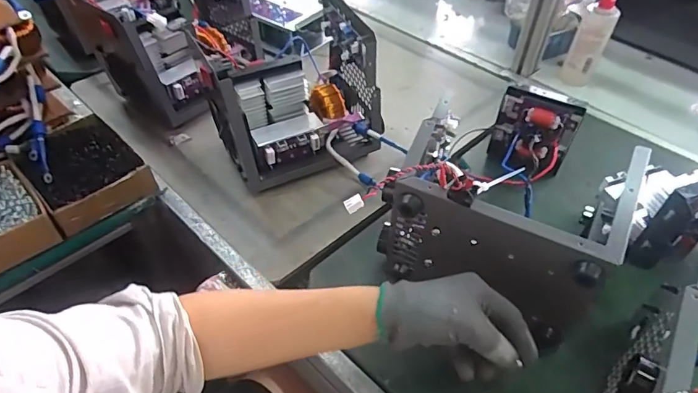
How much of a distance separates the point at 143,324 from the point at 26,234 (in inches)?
11.39

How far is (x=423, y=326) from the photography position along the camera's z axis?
37.8cm

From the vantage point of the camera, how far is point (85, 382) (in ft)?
1.011

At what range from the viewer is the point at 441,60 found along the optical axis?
0.928 meters

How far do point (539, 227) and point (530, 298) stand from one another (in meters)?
0.094

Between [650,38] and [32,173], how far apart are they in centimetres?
110.1

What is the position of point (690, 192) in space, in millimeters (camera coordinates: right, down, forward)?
(365, -4, 495)

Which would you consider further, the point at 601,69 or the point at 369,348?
the point at 601,69

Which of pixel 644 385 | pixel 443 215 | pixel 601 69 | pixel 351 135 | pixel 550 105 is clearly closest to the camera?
pixel 644 385

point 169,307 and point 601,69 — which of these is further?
point 601,69

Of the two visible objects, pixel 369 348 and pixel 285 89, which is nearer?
pixel 369 348

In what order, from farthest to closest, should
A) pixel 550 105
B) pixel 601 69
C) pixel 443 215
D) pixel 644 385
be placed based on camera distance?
1. pixel 601 69
2. pixel 550 105
3. pixel 443 215
4. pixel 644 385

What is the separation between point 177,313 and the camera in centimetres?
39.2

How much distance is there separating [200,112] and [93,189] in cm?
21.7

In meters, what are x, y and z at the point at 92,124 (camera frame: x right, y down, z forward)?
(-0.387, -0.108, 0.707)

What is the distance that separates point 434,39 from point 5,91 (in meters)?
0.763

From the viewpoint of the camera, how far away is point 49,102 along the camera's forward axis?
2.272 ft

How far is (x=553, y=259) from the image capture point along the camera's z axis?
1.353ft

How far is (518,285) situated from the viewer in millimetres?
458

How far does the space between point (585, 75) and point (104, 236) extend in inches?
32.77

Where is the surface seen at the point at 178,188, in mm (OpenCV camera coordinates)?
(-242, -11, 661)

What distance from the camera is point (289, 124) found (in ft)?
2.176

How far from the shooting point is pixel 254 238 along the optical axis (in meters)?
0.601
